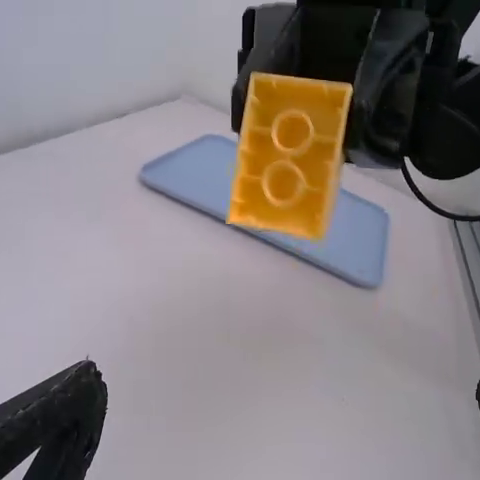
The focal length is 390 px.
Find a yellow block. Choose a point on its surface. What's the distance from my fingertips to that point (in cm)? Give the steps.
Where the fingertips would meet: at (288, 385), depth ≈ 9.5 cm
Yellow block: at (285, 185), depth ≈ 11.5 cm
Ahead = object depth - fingertip depth = 11.5 - 9.5 = 2.0 cm
Right of the fingertips ≈ -0.1 cm
Down from the fingertips ≈ -5.2 cm
Straight-line distance = sqrt(ahead^2 + right^2 + down^2) = sqrt(2.0^2 + (-0.1)^2 + (-5.2)^2) = 5.6 cm
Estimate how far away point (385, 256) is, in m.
0.615
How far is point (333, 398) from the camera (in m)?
0.365
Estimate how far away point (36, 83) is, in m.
0.529
